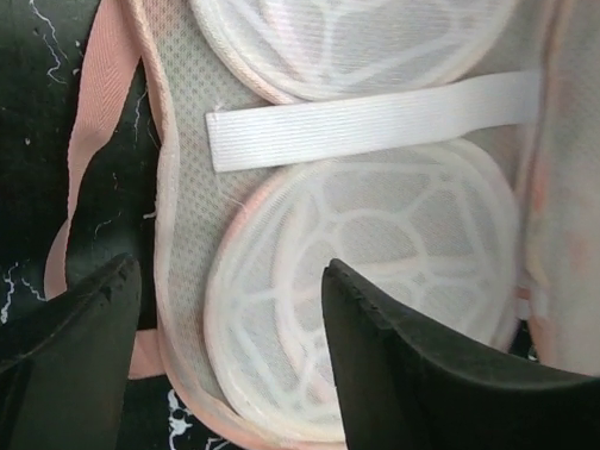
Q: Which is the closer of the two, the spot at pixel <414, 58> or the spot at pixel <473, 389>?
A: spot at pixel <473, 389>
Q: What distance is there between the spot at pixel <473, 389> and the spot at pixel <566, 118>, in centimeters? Leave out the unit.
A: 21
Q: Of the spot at pixel <544, 445> and the spot at pixel <566, 118>, is the latter farther from the camera? True or false?
A: True.
Q: Let me know the depth of the spot at pixel <220, 235>. Answer in centimeters. Leave out the unit.
A: 20
